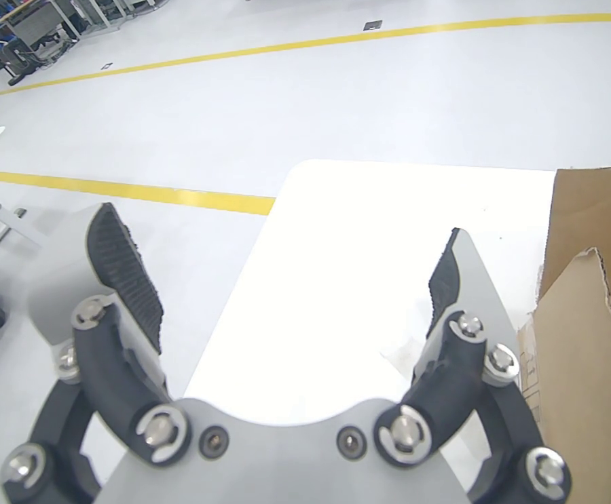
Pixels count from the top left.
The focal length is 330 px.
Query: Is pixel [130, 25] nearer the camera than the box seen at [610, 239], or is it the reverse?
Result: The box seen at [610, 239]
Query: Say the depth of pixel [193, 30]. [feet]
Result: Approx. 9.2 ft
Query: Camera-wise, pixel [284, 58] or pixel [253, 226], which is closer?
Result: Pixel [253, 226]
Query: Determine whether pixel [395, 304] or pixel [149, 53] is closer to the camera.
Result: Pixel [395, 304]
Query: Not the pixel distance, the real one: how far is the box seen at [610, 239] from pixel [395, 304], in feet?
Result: Approx. 0.9 ft
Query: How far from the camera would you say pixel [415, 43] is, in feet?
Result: Approx. 6.0 ft
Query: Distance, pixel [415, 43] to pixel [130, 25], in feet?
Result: Approx. 11.6 ft
